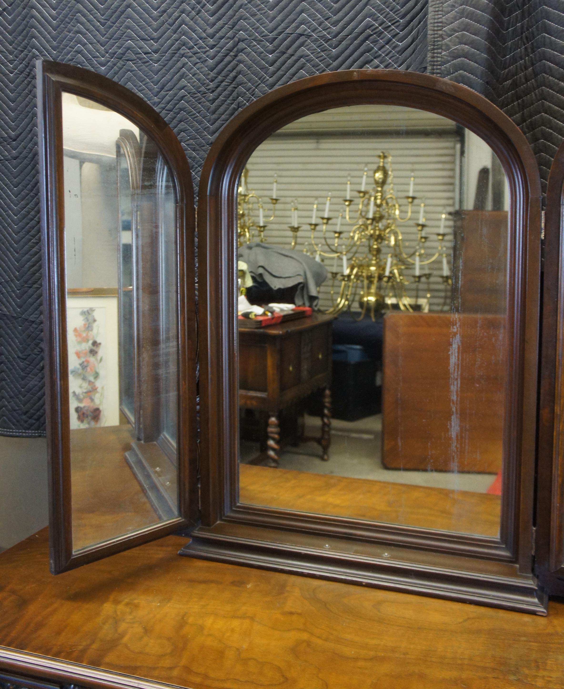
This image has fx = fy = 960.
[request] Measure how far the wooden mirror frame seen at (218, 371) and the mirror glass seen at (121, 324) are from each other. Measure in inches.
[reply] 6.6 in.
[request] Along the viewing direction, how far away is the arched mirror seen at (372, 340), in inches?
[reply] 57.9 in.
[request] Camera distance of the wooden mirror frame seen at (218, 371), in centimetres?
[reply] 151.0 cm.
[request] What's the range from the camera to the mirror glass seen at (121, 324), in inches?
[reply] 58.2 in.
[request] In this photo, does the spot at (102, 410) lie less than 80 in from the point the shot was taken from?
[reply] Yep.
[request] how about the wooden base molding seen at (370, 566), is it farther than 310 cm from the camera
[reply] Nope.
